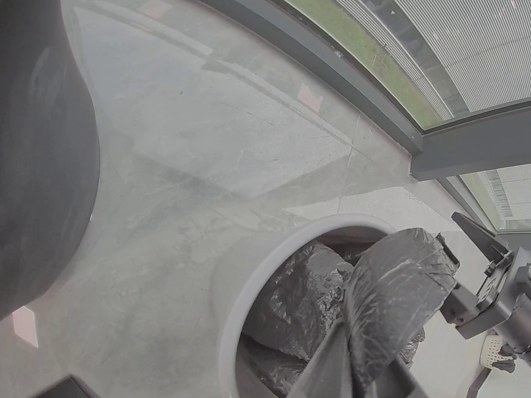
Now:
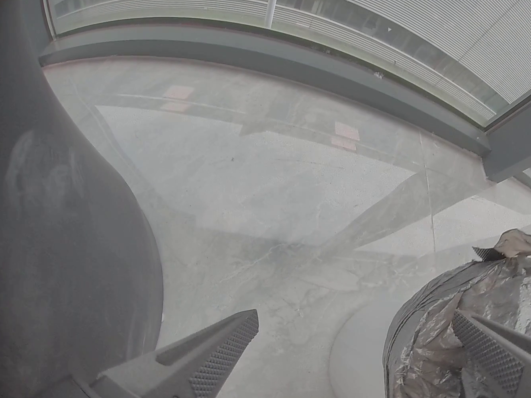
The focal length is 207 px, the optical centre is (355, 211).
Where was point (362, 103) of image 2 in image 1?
[315, 73]
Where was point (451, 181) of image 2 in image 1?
[372, 165]
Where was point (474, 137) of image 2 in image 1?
[409, 136]
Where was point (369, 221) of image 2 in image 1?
[283, 176]
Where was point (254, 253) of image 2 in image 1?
[177, 177]
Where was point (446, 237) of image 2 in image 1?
[351, 210]
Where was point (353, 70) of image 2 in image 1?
[317, 42]
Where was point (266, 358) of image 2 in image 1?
[168, 268]
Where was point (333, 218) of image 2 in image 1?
[252, 164]
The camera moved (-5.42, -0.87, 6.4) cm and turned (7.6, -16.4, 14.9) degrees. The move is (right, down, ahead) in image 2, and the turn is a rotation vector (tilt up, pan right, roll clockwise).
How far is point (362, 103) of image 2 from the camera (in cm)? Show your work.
Same point in image 1: (315, 73)
Lens distortion: too large to triangulate
Depth: about 42.6 cm
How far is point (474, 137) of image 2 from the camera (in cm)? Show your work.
Same point in image 1: (409, 136)
Lens distortion: too large to triangulate
Depth: about 51.9 cm
